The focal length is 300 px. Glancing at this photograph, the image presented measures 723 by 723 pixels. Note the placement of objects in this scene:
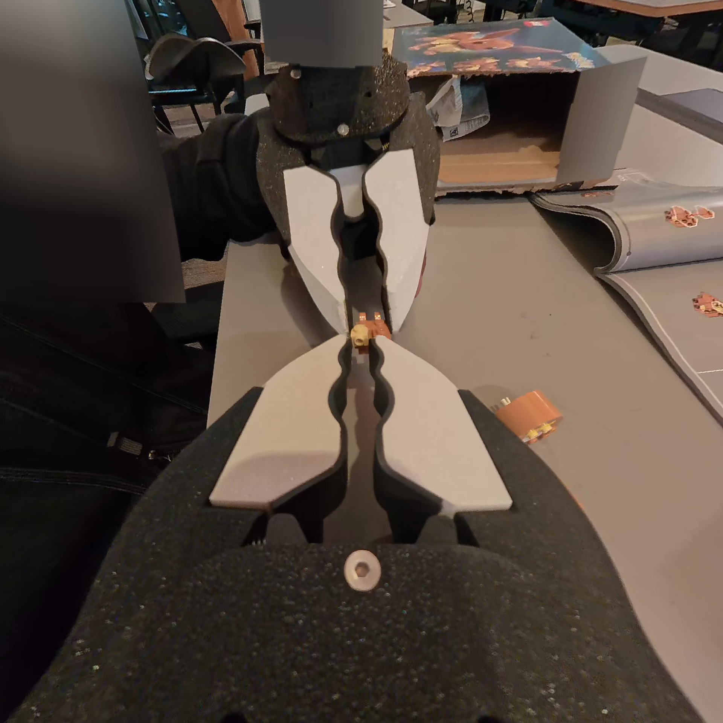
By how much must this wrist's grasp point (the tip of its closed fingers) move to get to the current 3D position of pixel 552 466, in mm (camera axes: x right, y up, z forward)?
(103, -66, 19)

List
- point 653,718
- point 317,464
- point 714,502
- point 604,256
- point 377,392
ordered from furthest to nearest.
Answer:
point 604,256 → point 714,502 → point 377,392 → point 317,464 → point 653,718

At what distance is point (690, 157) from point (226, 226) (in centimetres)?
50.7

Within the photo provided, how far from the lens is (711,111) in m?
0.40

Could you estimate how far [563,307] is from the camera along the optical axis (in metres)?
0.23

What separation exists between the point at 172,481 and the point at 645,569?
0.19 m

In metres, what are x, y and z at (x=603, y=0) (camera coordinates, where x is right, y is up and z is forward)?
(1.294, 1.926, 1.620)

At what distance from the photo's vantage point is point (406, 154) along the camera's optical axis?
155 mm

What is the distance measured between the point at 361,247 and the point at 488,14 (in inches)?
179.83

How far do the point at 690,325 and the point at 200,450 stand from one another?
0.959 ft

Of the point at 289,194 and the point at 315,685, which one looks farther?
the point at 289,194

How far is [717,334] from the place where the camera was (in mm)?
198

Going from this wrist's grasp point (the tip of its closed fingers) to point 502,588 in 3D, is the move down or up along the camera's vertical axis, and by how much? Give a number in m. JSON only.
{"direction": "down", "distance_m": 0.046}

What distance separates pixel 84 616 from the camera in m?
0.05

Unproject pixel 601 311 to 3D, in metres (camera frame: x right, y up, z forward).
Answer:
(0.175, 0.036, 0.222)

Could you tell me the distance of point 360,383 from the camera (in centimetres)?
20.0

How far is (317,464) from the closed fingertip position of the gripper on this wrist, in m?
0.08

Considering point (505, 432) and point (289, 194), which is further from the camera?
point (289, 194)

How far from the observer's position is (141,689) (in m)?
0.04

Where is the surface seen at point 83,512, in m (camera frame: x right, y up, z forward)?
(-0.134, -0.073, 0.147)

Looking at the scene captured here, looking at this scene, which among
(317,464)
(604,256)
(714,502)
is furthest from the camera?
(604,256)

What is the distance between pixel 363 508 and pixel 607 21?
2876mm

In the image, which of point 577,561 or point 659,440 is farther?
point 659,440

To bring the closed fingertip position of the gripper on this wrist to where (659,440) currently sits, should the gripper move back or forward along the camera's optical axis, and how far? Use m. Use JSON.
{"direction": "forward", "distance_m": 0.023}

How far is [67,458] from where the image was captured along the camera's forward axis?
0.15 m

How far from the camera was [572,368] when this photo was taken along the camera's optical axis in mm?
197

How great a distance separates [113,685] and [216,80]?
1.841 ft
